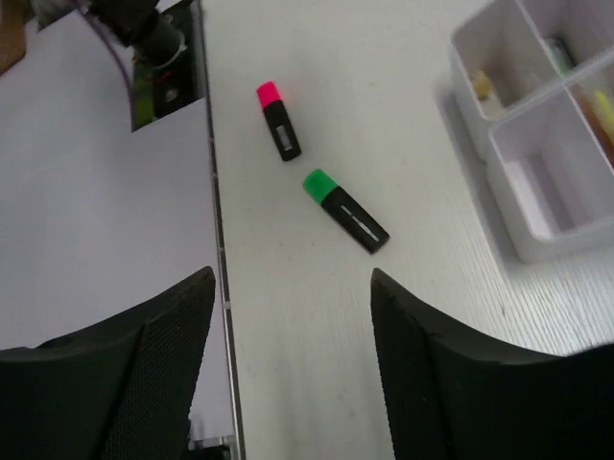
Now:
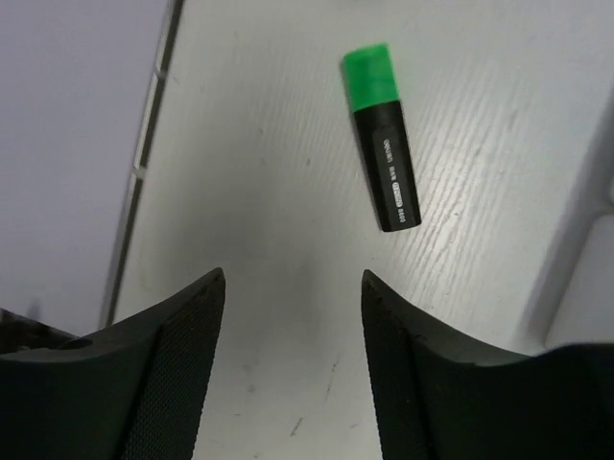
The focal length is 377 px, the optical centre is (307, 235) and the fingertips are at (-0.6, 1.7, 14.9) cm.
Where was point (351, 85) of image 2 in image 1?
[313, 191]
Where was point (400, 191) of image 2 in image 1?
[365, 225]
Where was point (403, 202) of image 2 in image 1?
[371, 230]
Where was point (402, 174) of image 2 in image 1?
[361, 216]
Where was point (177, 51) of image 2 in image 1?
[224, 231]
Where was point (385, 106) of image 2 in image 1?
[333, 191]
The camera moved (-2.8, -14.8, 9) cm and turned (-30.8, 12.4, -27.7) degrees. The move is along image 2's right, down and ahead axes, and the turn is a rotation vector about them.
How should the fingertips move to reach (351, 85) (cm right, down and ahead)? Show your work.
Same point in image 1: (313, 191)
Lens distortion: small
Corrected for the turn = (313, 191) rotated by (30.8, -12.4, 27.7) degrees = (306, -59)
Parallax in y = -59 − 85 = -144 px
Pixels from centre = -59 − 235 = -294 px
Depth = (focal length × move down − pixels from centre × move ahead) / parallax = (377 × (-14.8) − (-294) × 9) / (-144) = (-5579.6 − (-2646)) / (-144) = -2933.6 / (-144) = 20.4 cm
Right of the camera = (x − centre x) × depth / focal length = (351 − 307) × 20.4 / 377 = 2.4 cm
Down from the camera = (y − centre y) × depth / focal length = (85 − 235) × 20.4 / 377 = -8.1 cm
Offset = (right, down, depth) − fingertips = (2.4, -8.1, 20.4) − (-0.6, 1.7, 14.9) = (3.0, -9.8, 5.5) cm
Between the fingers? no
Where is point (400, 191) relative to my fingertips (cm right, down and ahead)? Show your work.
Same point in image 1: (365, 225)
Lens distortion: small
Corrected for the turn = (365, 225) rotated by (30.8, -12.4, 27.7) degrees = (339, 21)
Parallax in y = 21 − 191 = -170 px
Pixels from centre = 21 − 235 = -214 px
Depth = (focal length × move down − pixels from centre × move ahead) / parallax = (377 × (-14.8) − (-214) × 9) / (-170) = (-5579.6 − (-1926)) / (-170) = -3653.6 / (-170) = 21.5 cm
Right of the camera = (x − centre x) × depth / focal length = (400 − 307) × 21.5 / 377 = 5.3 cm
Down from the camera = (y − centre y) × depth / focal length = (191 − 235) × 21.5 / 377 = -2.5 cm
Offset = (right, down, depth) − fingertips = (5.3, -2.5, 21.5) − (-0.6, 1.7, 14.9) = (5.9, -4.2, 6.6) cm
Between the fingers? no
